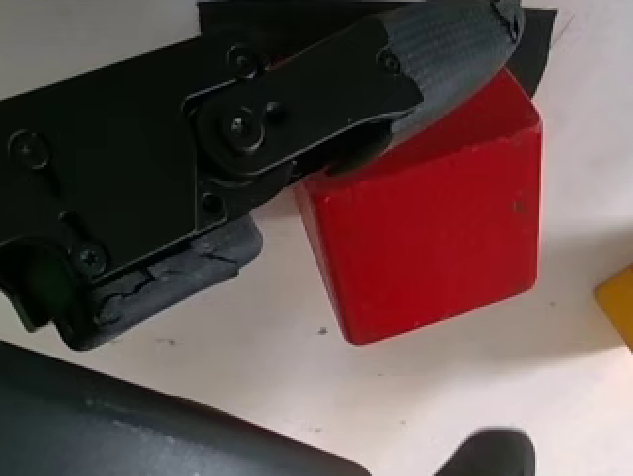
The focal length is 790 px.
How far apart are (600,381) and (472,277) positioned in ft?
0.555

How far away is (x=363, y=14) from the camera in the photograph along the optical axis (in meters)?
0.171

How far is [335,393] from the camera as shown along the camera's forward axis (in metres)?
0.266

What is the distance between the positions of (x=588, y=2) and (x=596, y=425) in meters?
0.209

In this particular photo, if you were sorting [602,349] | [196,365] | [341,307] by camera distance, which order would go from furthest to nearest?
[602,349], [196,365], [341,307]

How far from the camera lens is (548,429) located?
1.064 ft

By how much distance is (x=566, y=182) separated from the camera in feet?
0.740

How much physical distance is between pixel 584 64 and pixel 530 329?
0.106 m

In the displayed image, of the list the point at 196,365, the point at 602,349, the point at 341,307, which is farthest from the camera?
the point at 602,349

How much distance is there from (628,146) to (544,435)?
15.2 centimetres

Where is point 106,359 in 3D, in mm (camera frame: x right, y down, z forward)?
(-60, 35, 224)

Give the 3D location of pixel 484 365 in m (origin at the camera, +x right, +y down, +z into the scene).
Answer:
(0.060, 0.046, 0.279)

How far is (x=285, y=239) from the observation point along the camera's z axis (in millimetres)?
211

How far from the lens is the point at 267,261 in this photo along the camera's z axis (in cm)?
21.5

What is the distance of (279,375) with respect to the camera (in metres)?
0.250

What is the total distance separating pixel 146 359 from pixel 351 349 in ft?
0.215

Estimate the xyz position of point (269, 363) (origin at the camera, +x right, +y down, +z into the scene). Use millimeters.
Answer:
(-15, 40, 245)

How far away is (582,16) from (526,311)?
0.108 m

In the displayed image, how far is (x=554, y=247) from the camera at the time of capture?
245 mm

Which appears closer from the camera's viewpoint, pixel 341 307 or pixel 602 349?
pixel 341 307

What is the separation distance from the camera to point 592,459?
0.355 metres
